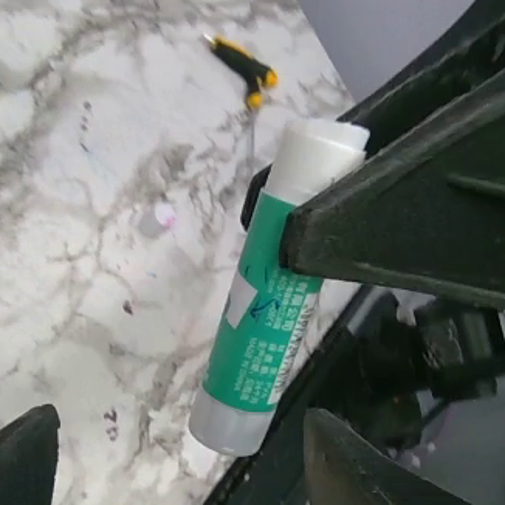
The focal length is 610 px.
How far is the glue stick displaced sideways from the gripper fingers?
right 2 cm
